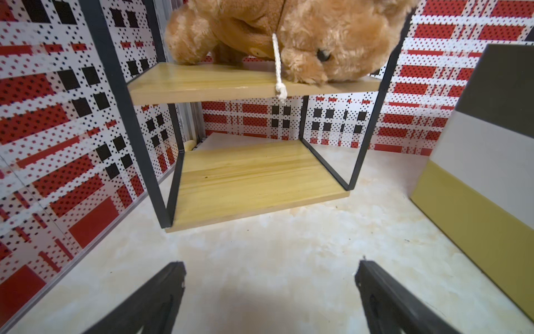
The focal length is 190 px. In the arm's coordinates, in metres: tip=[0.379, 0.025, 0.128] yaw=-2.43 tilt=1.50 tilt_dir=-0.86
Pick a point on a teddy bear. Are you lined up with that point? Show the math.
Teddy bear: pixel (338, 37)
Going straight down, the gripper lands: below the image
Error right in the image ~ 0.058 m
Error up in the image ~ 0.139 m
Image right, in the arm's axes = (cos(yaw), sin(yaw)) = (cos(-2.43), sin(-2.43)) = (-0.757, -0.653)
Image up, in the arm's axes = (-sin(yaw), cos(yaw)) = (0.653, -0.757)
Move = error right * image right + error up * image up = 0.058 * (-0.757, -0.653) + 0.139 * (0.653, -0.757) = (0.047, -0.143) m
Target = tip + move = (0.379, 0.025) + (0.047, -0.143) = (0.426, -0.118) m
Length of the move = sqrt(0.047**2 + (-0.143)**2) = 0.151 m
Lined up (within 0.02 m)? 0.151 >= 0.02, so no
